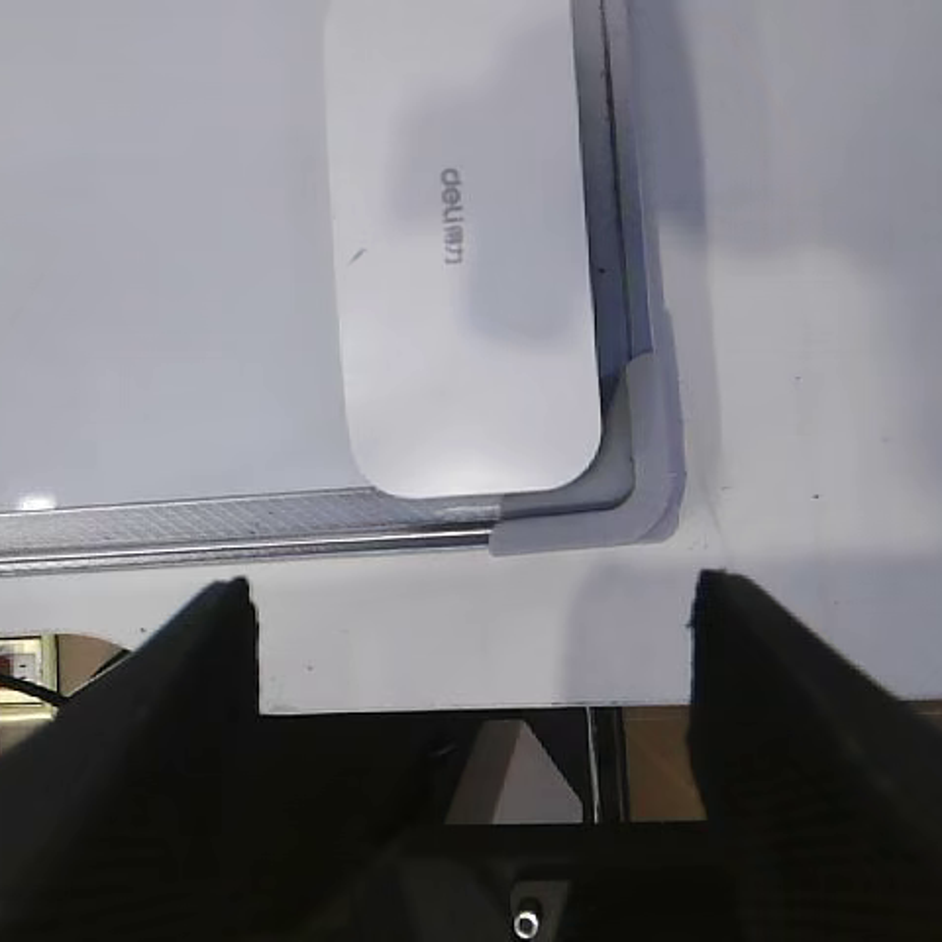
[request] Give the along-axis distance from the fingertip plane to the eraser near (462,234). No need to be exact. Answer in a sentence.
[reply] The gripper's remaining advance to be level with the eraser near (462,234) is 13 cm.
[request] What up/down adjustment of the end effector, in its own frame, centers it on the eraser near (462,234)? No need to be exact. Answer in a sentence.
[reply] The up/down offset of the eraser near (462,234) from the tool axis, in the tool frame, is 2 cm up.
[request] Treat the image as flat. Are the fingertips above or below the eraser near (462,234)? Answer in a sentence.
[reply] In the image, the fingertips are below the eraser near (462,234).
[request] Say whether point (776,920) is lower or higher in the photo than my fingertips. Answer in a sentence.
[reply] In the photo, point (776,920) appears lower than the fingertips.
